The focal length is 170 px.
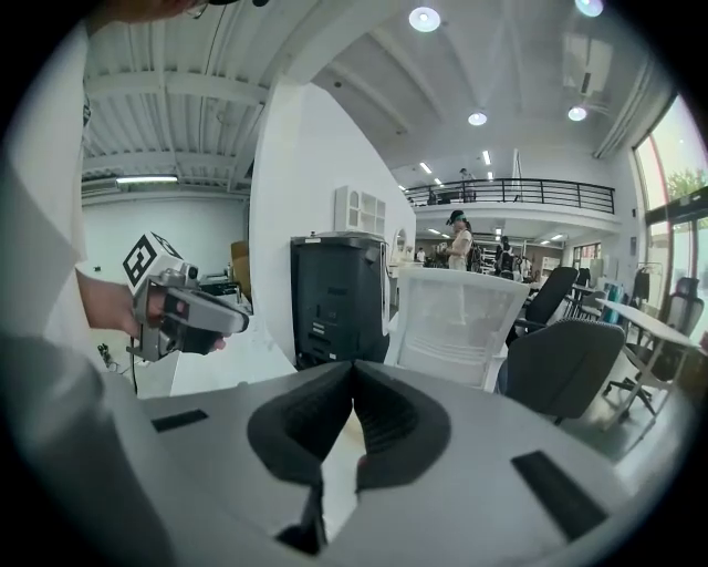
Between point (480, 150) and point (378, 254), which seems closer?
point (378, 254)

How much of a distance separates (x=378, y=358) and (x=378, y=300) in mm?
482

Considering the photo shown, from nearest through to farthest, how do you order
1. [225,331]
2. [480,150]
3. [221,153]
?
1. [225,331]
2. [221,153]
3. [480,150]

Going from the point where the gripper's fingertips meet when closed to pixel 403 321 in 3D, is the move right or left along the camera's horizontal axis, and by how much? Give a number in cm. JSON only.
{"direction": "right", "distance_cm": 22.3}

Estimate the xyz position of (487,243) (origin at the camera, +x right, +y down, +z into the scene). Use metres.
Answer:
(4.246, -1.220, 4.374)

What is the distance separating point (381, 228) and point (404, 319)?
2500 mm

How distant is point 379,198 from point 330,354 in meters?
2.86

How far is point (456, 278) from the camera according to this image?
0.46 meters

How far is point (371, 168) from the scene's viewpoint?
2725mm

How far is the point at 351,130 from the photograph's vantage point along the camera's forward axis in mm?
2269

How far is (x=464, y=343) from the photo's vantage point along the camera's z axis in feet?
1.84

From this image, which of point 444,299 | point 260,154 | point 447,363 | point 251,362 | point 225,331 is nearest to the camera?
point 225,331

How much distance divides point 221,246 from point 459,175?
7.18 meters

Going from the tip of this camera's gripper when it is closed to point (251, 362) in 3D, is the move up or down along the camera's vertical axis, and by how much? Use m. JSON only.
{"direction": "down", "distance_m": 0.331}

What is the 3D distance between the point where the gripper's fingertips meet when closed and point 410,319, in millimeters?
614

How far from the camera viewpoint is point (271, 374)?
57.5cm

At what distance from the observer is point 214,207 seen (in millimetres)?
2988

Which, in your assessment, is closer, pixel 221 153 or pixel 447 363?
pixel 447 363

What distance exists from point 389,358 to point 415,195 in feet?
21.24

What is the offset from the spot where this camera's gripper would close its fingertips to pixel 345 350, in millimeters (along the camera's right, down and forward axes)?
(-37, 386, 916)

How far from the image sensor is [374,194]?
9.317 feet

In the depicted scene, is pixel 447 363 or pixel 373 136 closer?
pixel 447 363

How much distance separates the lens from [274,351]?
2.258ft

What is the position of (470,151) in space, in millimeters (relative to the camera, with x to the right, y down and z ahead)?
(3627, -4012, 3713)

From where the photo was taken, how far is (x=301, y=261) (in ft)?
3.61

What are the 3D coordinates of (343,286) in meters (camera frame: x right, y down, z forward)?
(-0.052, 0.026, 0.959)

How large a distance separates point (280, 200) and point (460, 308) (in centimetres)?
114.6
